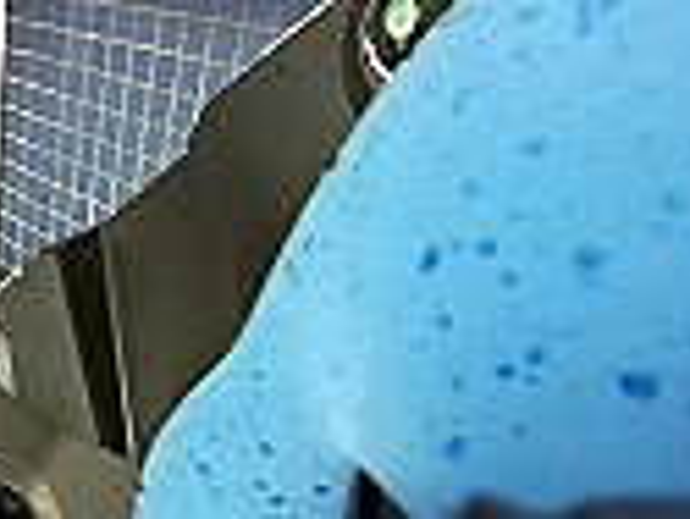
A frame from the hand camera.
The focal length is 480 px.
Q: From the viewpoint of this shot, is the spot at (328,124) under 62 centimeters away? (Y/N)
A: Y
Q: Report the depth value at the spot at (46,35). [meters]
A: 0.775 meters
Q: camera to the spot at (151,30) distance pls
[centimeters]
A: 66.8 centimeters
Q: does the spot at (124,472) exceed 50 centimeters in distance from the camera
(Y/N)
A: N
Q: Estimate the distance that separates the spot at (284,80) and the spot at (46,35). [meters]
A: 0.722 meters
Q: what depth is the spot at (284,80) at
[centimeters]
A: 28.0 centimeters
